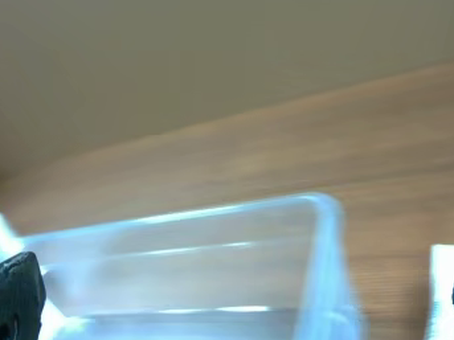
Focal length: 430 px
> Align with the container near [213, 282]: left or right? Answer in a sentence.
Relative to the gripper, the container near [213, 282] is on the left.
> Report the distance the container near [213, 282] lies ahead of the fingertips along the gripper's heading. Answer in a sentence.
In the gripper's forward direction, the gap from the tips to the container near [213, 282] measures 19.9 centimeters.
